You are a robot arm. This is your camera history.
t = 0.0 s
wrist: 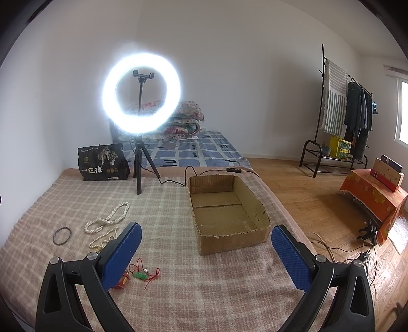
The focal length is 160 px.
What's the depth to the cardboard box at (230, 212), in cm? 44.5 centimeters
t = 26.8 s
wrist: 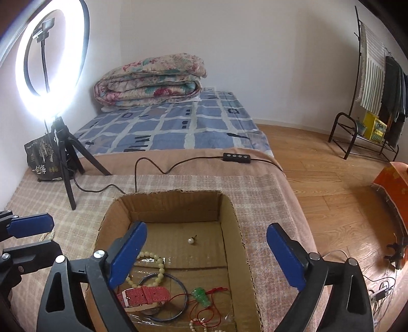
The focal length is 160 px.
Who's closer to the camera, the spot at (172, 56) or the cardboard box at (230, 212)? the cardboard box at (230, 212)
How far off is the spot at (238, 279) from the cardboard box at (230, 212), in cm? 8.8 centimeters
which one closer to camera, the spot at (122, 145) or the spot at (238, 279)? the spot at (238, 279)
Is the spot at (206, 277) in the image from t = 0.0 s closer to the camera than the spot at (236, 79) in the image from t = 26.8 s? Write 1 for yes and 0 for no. 1
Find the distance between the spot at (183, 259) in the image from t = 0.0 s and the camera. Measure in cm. 29.7 centimeters
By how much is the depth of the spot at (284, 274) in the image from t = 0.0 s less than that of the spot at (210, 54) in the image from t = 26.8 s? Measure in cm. 77.7 centimeters
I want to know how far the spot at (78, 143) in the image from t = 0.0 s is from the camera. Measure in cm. 69.2 centimeters
